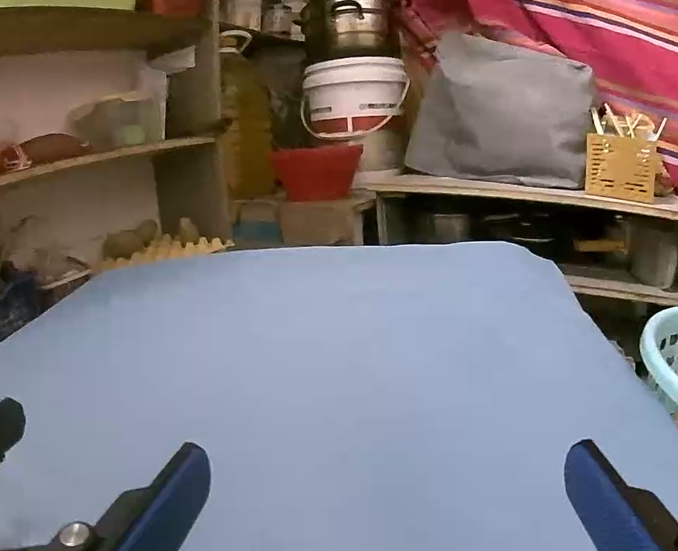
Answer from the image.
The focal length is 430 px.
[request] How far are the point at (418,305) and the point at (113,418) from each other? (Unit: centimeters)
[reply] 31.6
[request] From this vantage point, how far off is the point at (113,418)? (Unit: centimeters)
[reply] 29.7
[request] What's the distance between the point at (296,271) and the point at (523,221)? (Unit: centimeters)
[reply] 62.4
